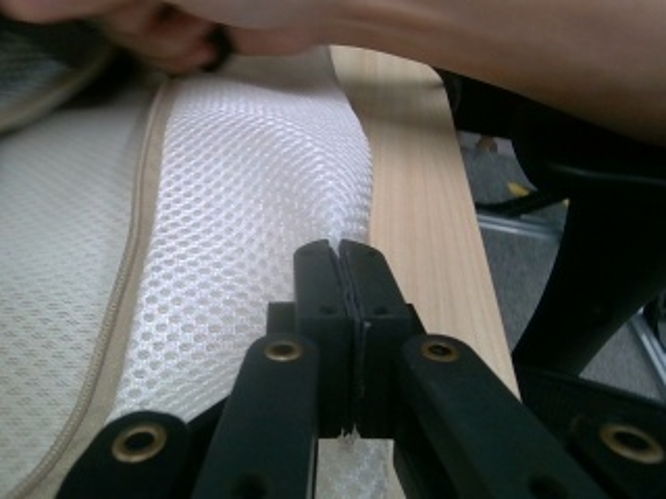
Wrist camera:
The surface at <200, 67> is at a depth of 8.1 inches.
The surface at <252, 373> is at a depth of 2.6 inches.
The surface at <340, 21> is at a depth of 7.8 inches.
The surface at <562, 179> is at a depth of 10.4 inches.
The surface at <615, 321> is at a depth of 14.3 inches.
The surface at <121, 30> is at a depth of 6.8 inches.
The distance between the lens and the surface at <604, 177> is 10.1 inches.
The distance of the surface at <340, 21> from the surface at <562, 179> is about 6.1 inches.
